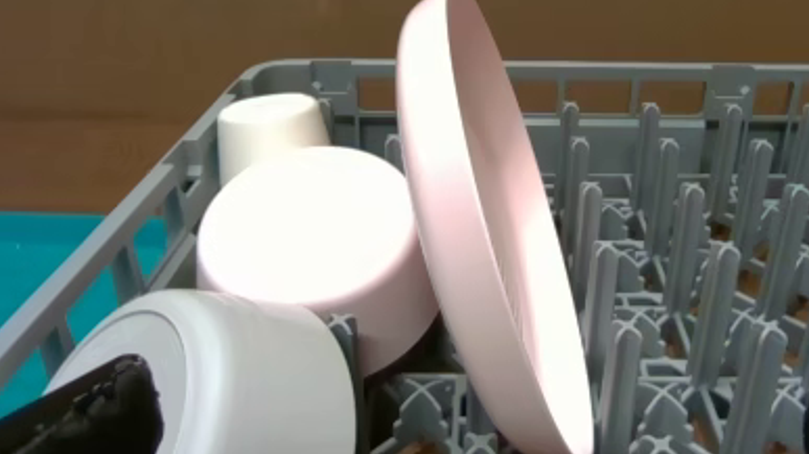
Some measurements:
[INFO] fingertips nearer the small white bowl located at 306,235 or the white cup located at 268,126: The small white bowl.
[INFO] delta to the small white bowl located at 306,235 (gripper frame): Left by 0.076 metres, down by 0.085 metres, forward by 0.177 metres.
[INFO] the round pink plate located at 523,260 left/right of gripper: Right.
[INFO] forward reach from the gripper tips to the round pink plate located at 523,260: 0.207 metres.
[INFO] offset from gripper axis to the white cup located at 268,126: Left by 0.117 metres, down by 0.073 metres.
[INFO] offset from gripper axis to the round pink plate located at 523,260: Right by 0.020 metres, down by 0.117 metres.
